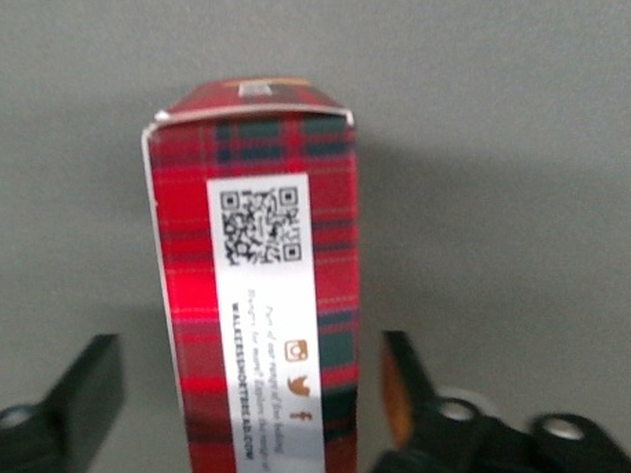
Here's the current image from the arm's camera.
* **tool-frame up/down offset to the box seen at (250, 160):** up 0.063 m
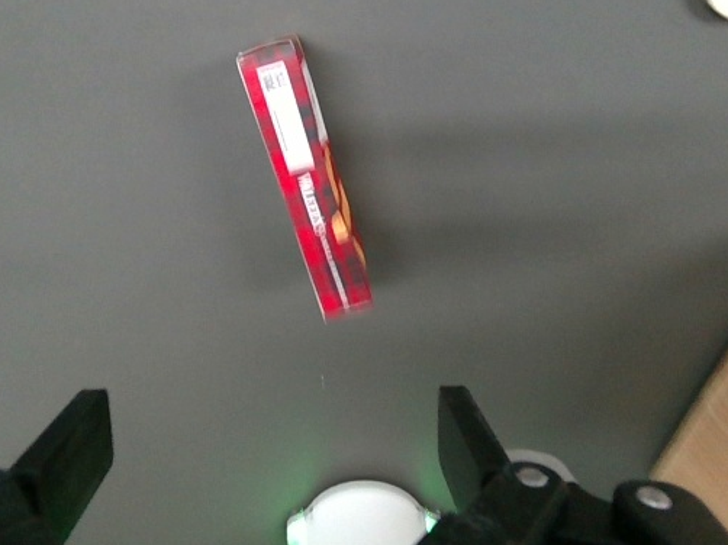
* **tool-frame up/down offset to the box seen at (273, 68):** up 0.111 m
